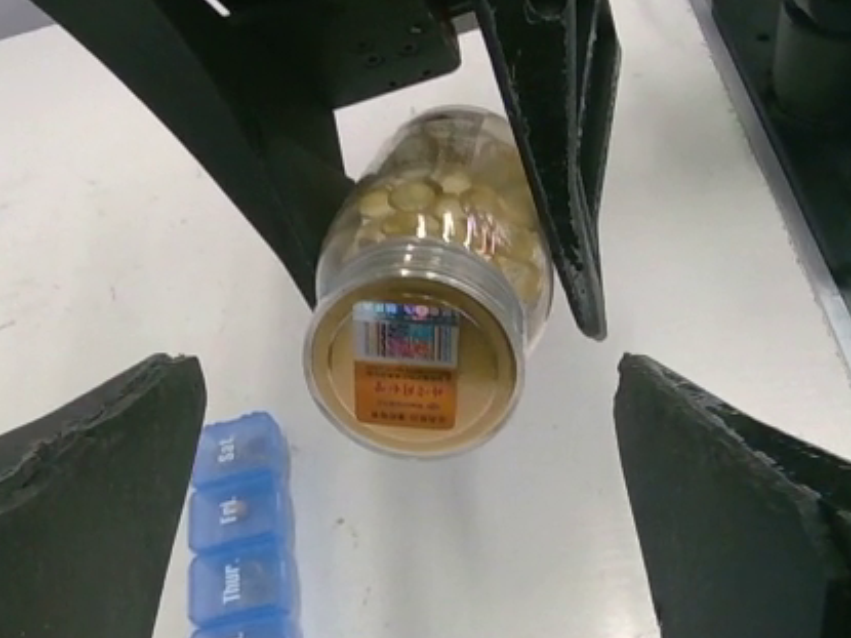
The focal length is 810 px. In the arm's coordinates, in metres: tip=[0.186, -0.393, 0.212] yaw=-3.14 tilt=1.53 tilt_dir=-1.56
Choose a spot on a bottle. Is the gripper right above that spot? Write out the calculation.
Bottle: at (435, 269)
Spot straight below the gripper: (546, 630)
Offset right in the image ≈ 0.011 m (as if seen from straight overhead; perspective puts the point's pixel left of the landing spot)
Offset up in the image ≈ 0.008 m
Image right, in the arm's axes = (cos(yaw), sin(yaw)) = (cos(-3.14), sin(-3.14)) = (-1.000, -0.002)
Image up, in the arm's axes = (-sin(yaw), cos(yaw)) = (0.002, -1.000)
Move = offset right · image right + offset up · image up = 0.011 · (-1.000, -0.002) + 0.008 · (0.002, -1.000) = (-0.011, -0.008) m
Target = tip + move = (0.186, -0.393) + (-0.011, -0.008) = (0.175, -0.401) m
Distance to move = √((-0.011)² + (-0.008)²) = 0.014 m
Lined up (within 0.02 m)? 0.014 < 0.02, so yes
